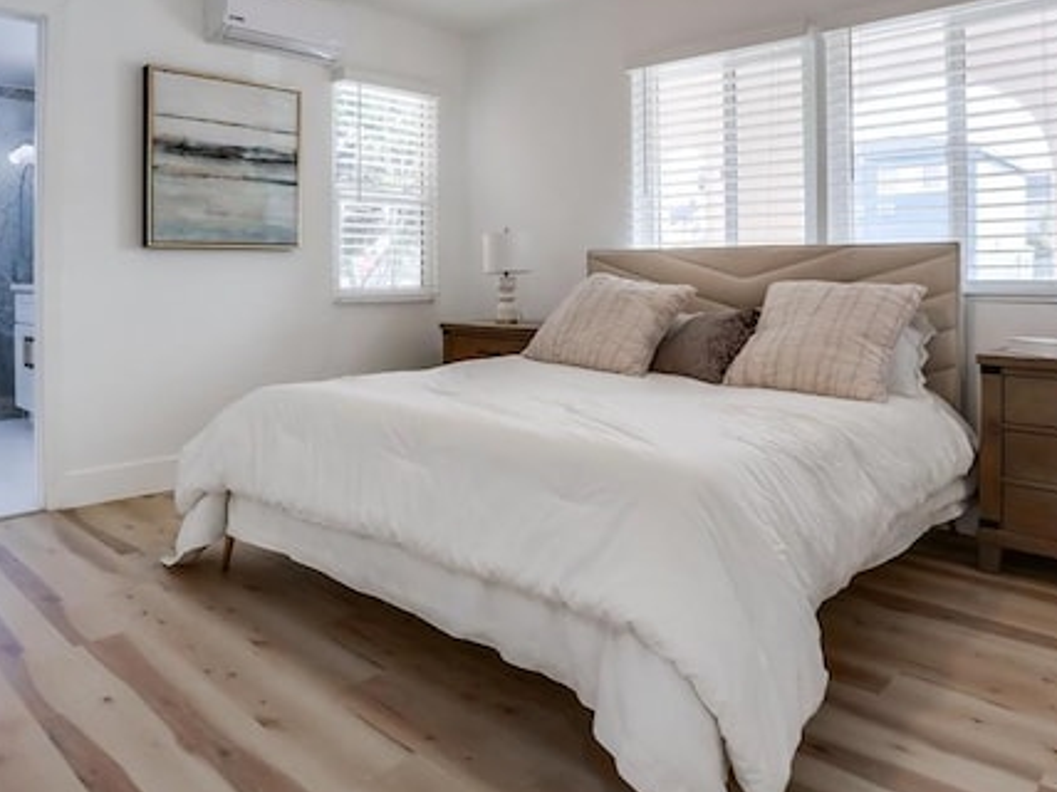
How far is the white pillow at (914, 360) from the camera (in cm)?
286.3
